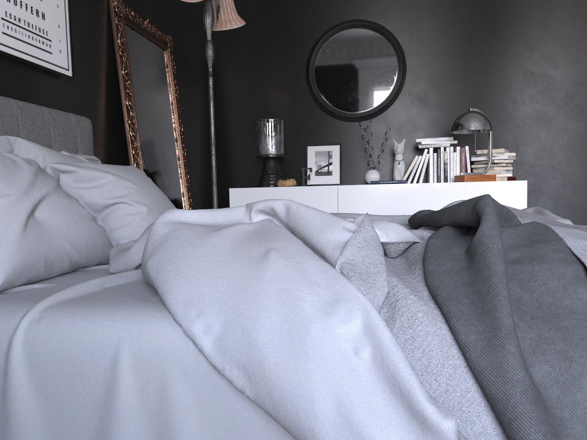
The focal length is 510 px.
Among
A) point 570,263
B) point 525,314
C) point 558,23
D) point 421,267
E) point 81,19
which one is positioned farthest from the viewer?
point 558,23

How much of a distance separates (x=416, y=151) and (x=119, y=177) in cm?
316

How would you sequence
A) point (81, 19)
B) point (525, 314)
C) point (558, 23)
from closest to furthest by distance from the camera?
point (525, 314)
point (81, 19)
point (558, 23)

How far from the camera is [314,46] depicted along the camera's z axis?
15.5ft

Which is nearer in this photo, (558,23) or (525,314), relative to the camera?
(525,314)

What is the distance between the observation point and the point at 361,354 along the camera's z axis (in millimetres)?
946

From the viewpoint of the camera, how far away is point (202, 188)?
199 inches

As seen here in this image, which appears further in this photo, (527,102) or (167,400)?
(527,102)

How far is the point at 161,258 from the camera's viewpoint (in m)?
1.24

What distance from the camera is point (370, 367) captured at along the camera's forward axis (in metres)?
0.93

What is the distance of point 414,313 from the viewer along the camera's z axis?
1.00m

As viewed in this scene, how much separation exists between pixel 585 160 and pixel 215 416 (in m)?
4.47

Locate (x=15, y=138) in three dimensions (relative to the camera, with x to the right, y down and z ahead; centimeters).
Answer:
(-119, -39, 217)

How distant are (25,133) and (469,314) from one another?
7.20 feet

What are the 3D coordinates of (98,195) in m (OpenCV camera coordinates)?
(-0.82, -0.15, 2.12)

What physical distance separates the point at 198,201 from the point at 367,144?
1750 mm

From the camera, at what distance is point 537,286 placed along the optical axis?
994 mm

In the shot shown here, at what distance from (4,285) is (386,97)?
13.0ft

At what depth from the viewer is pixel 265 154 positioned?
462 centimetres

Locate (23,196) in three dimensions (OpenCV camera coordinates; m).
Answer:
(-0.80, -0.10, 1.51)

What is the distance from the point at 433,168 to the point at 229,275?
140 inches

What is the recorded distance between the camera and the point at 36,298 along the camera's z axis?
128 centimetres

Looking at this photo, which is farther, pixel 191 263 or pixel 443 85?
pixel 443 85
